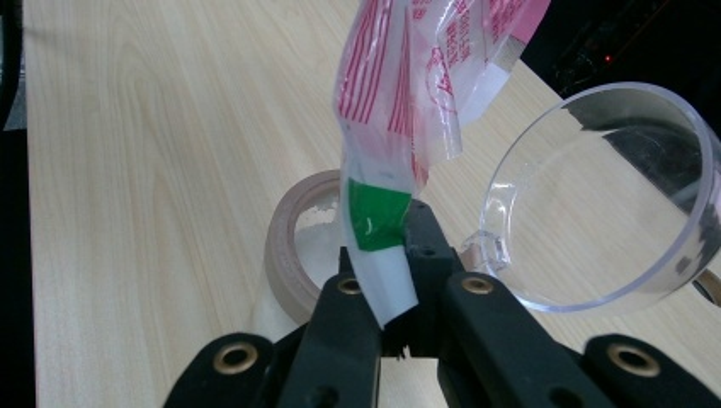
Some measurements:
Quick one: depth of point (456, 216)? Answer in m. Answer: About 0.314 meters from the camera.
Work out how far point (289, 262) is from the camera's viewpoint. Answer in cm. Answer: I'd say 14.0 centimeters.
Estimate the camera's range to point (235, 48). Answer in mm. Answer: Roughly 365 millimeters.
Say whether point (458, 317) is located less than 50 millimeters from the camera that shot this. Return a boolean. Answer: False
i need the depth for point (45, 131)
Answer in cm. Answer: About 24.6 centimeters from the camera.
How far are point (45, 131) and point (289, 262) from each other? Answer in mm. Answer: Just about 225 millimeters.
